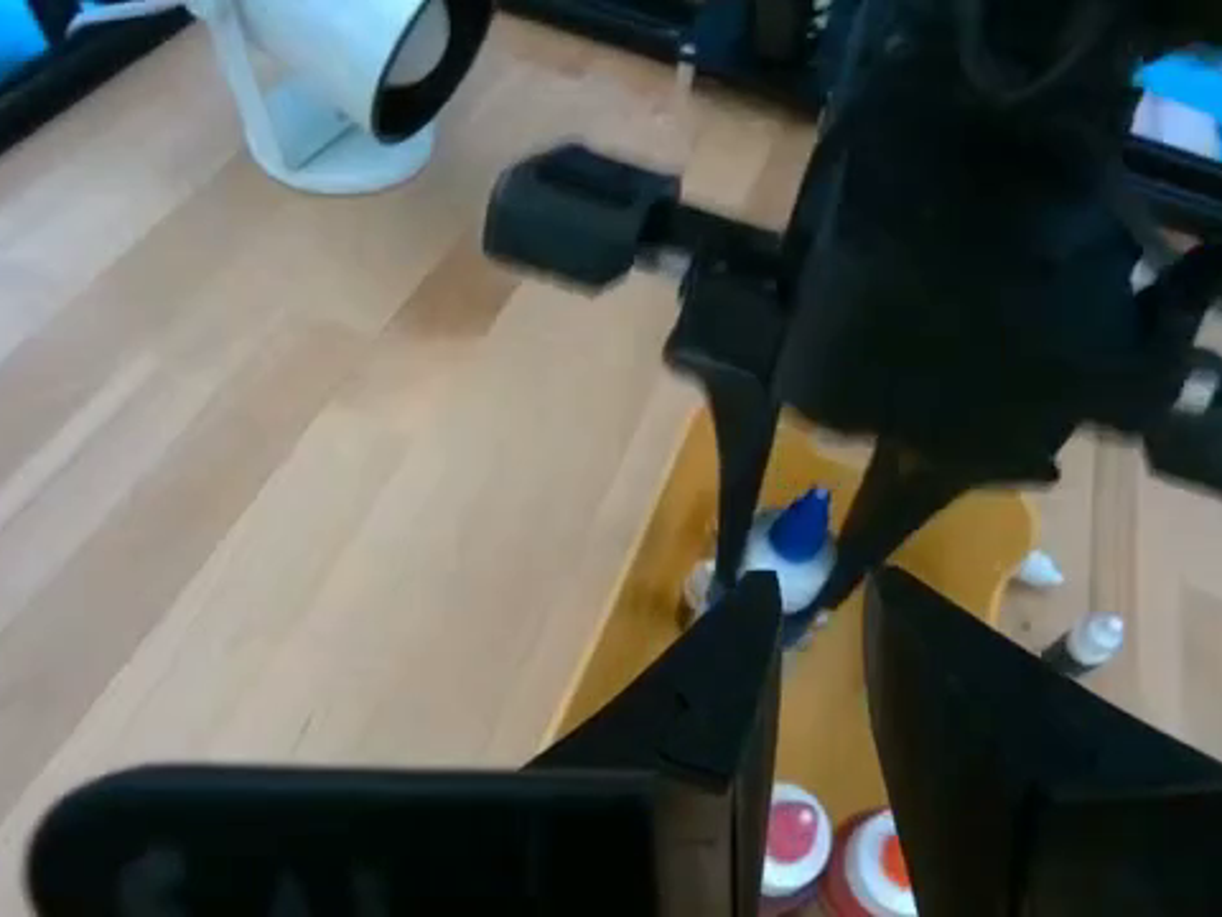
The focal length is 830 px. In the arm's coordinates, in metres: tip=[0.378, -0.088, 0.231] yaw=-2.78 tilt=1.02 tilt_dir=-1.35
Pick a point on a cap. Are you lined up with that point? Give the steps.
Cap: at (798, 536)
Going straight down, the gripper lands at: (613, 914)
Offset right in the picture ≈ 0.029 m
Offset up in the picture ≈ 0.072 m
Picture right, in the arm's axes = (cos(yaw), sin(yaw)) = (cos(-2.78), sin(-2.78)) = (-0.935, -0.354)
Picture up, in the arm's axes = (-sin(yaw), cos(yaw)) = (0.354, -0.935)
Move = offset right × picture right + offset up × picture up = 0.029 × (-0.935, -0.354) + 0.072 × (0.354, -0.935) = (-0.002, -0.078) m
Target = tip + move = (0.378, -0.088) + (-0.002, -0.078) = (0.376, -0.166) m
Distance to move = √((-0.002)² + (-0.078)²) = 0.078 m
Lined up (within 0.02 m)? 0.078 ≥ 0.02, so no
